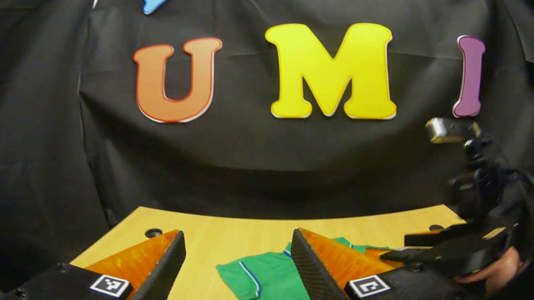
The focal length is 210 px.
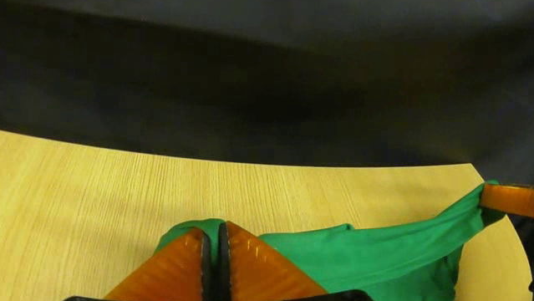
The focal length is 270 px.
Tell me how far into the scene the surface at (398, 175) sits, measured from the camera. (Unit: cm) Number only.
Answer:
40.7
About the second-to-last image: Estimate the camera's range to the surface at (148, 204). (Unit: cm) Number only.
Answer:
56.3
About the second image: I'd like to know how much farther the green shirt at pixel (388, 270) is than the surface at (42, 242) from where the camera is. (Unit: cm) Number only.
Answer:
7.5
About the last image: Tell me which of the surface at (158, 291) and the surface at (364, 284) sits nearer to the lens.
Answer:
surface at (158, 291)
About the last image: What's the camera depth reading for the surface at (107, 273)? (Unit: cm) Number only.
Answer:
17.9
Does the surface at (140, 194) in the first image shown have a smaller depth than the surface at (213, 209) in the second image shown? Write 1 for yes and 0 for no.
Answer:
0
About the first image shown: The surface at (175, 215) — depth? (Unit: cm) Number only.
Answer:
50.7
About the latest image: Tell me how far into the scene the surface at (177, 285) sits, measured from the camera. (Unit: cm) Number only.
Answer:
8.1
